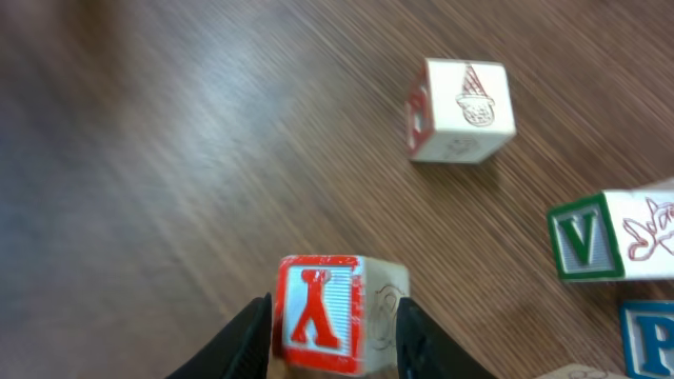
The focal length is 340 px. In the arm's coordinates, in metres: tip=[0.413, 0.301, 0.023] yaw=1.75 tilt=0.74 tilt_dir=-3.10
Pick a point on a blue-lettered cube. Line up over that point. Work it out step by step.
Blue-lettered cube: pixel (647, 316)
Where the gripper would land: (332, 314)
Gap right in the image ≈ 0.119 m
Gap up in the image ≈ -0.001 m
Image right, in the arm's axes = (cos(yaw), sin(yaw)) = (cos(1.75), sin(1.75)) = (-0.178, 0.984)
Image up, in the arm's axes = (-sin(yaw), cos(yaw)) = (-0.984, -0.178)
Move = gap right · image right + gap up · image up = 0.119 · (-0.178, 0.984) + (-0.001) · (-0.984, -0.178) = (-0.020, 0.117) m
Goal = tip + move = (0.413, 0.301) + (-0.020, 0.117) = (0.393, 0.418) m
Distance to move = √((-0.020)² + 0.117²) = 0.119 m
Lined up before moving (within 0.02 m)? 0.119 ≥ 0.02, so no
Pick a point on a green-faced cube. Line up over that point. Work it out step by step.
Green-faced cube: pixel (612, 230)
Where the gripper would land: (332, 314)
Gap right in the image ≈ 0.094 m
Gap up in the image ≈ 0.027 m
Image right, in the arm's axes = (cos(yaw), sin(yaw)) = (cos(1.75), sin(1.75)) = (-0.178, 0.984)
Image up, in the arm's axes = (-sin(yaw), cos(yaw)) = (-0.984, -0.178)
Move = gap right · image right + gap up · image up = 0.094 · (-0.178, 0.984) + 0.027 · (-0.984, -0.178) = (-0.043, 0.088) m
Goal = tip + move = (0.413, 0.301) + (-0.043, 0.088) = (0.370, 0.389) m
Distance to move = √((-0.043)² + 0.088²) = 0.098 m
Lined up before moving (within 0.02 m)? 0.098 ≥ 0.02, so no
